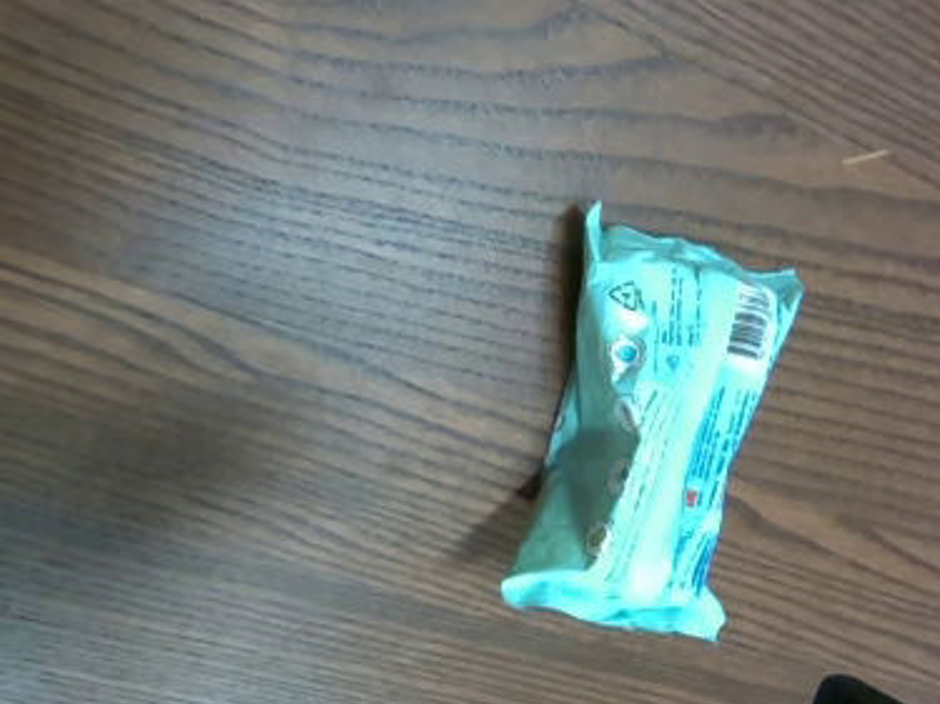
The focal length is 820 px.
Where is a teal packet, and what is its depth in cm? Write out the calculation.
Pixel: (688, 316)
Opposite edges: (609, 625), (696, 247)
Size in pixels = sqrt((696 - 609)^2 + (625 - 247)^2) = 388 px
Real size: about 12.2 cm
Depth = focal length * real size / size in pixels = 820 * 12.2 / 388 = 25.8 cm
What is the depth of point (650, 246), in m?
0.26
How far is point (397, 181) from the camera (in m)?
0.24
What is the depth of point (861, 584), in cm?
31.7
